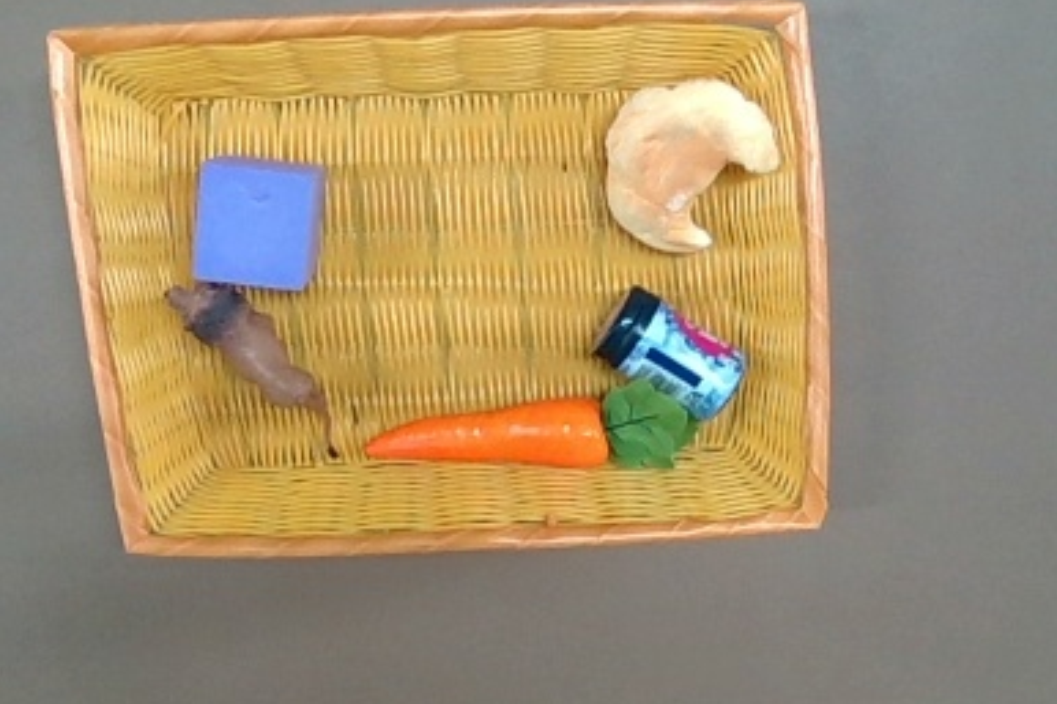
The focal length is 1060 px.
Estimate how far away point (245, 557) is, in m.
0.618
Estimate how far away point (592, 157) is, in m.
0.567
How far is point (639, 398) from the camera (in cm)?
55.7
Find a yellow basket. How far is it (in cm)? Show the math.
Position in the image: (475, 256)
Endpoints: (84, 299), (823, 260)
Span in pixels = sqrt((823 - 84)^2 + (299 - 260)^2) = 740 px
Real span: about 37.1 cm
Distance = focal length * real span / span in pixels = 1060 * 37.1 / 740 = 53.1 cm
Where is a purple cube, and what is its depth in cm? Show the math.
Position in the image: (261, 209)
Endpoints: (252, 286), (264, 161)
Span in pixels = sqrt((264 - 252)^2 + (286 - 161)^2) = 126 px
Real span: about 6.5 cm
Distance = focal length * real span / span in pixels = 1060 * 6.5 / 126 = 54.7 cm
